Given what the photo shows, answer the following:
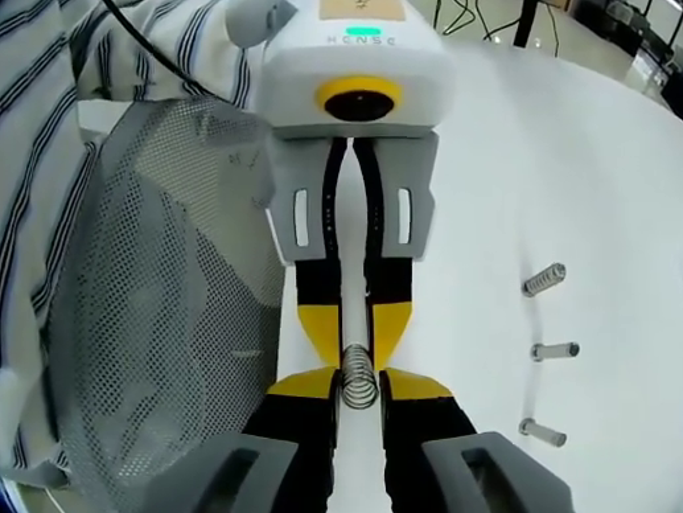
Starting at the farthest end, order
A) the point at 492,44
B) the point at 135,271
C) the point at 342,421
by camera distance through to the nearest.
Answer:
the point at 492,44, the point at 342,421, the point at 135,271

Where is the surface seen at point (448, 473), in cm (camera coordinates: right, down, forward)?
(2.2, 4.7, 4.3)

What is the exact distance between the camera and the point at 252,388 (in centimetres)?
24.2

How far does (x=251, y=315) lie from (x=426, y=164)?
0.214 meters

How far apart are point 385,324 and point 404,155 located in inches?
3.33

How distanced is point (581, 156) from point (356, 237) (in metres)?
0.335

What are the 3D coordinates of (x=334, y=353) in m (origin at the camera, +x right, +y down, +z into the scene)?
(-0.004, 0.051, 0.140)

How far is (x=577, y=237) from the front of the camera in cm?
22.5

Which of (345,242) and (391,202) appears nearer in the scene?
(391,202)

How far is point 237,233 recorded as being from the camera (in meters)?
0.266

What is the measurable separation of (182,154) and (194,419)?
0.777 ft

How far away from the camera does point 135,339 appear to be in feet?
0.528

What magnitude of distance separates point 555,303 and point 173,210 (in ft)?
1.199

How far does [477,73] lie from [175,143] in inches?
16.80

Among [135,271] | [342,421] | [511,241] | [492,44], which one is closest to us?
[135,271]

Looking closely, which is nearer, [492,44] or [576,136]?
[576,136]

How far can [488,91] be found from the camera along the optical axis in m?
0.312

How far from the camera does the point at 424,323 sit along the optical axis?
0.737ft

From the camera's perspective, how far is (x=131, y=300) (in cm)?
16.5

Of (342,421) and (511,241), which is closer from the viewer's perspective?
(342,421)

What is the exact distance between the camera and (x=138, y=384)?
15.2 centimetres

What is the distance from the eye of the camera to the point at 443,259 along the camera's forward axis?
241 mm

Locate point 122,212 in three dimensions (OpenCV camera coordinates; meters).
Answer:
(-0.172, -0.033, 0.167)
